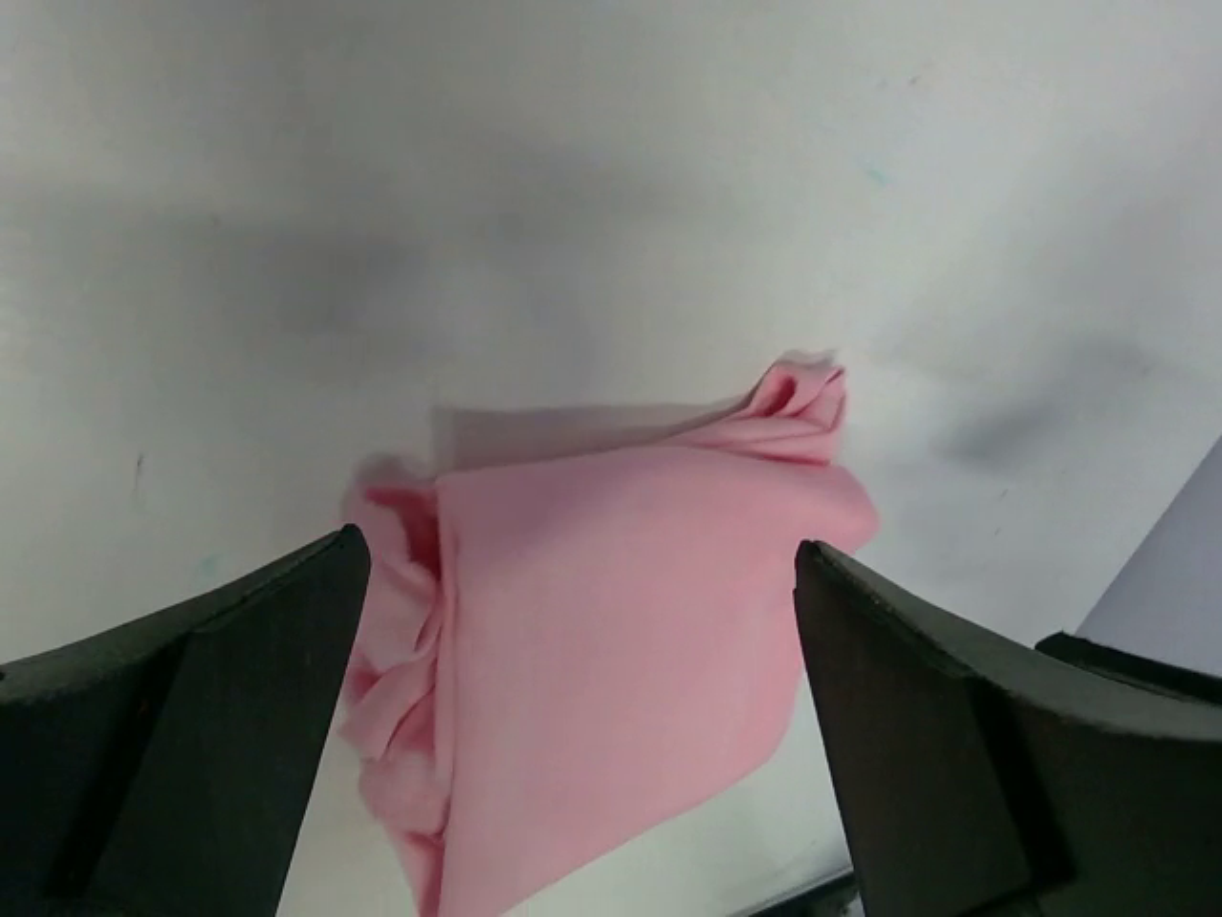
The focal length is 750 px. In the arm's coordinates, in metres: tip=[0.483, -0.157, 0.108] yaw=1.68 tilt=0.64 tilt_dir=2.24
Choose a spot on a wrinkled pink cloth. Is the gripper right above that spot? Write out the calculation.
Wrinkled pink cloth: at (575, 667)
Going straight down, the gripper lands at: (421, 380)
Gap right in the image ≈ 0.032 m
Gap up in the image ≈ -0.106 m
Image right, in the arm's axes = (cos(yaw), sin(yaw)) = (cos(1.68), sin(1.68)) = (-0.109, 0.994)
Image up, in the arm's axes = (-sin(yaw), cos(yaw)) = (-0.994, -0.109)
Move = gap right × image right + gap up × image up = 0.032 × (-0.109, 0.994) + (-0.106) × (-0.994, -0.109) = (0.102, 0.043) m
Target = tip + move = (0.483, -0.157) + (0.102, 0.043) = (0.585, -0.114) m
Length of the move = √(0.102² + 0.043²) = 0.111 m
Lined up (within 0.02 m)? 0.111 ≥ 0.02, so no
